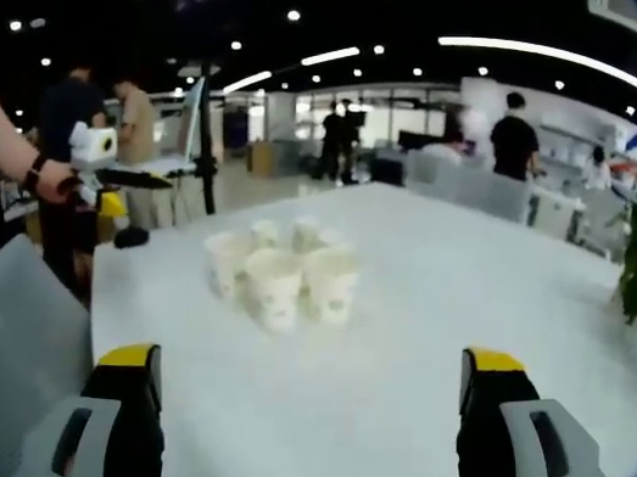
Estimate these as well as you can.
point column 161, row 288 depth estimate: 37.4 cm
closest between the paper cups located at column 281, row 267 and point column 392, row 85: the paper cups located at column 281, row 267
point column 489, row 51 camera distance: 283.8 cm
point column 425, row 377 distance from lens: 24.7 cm
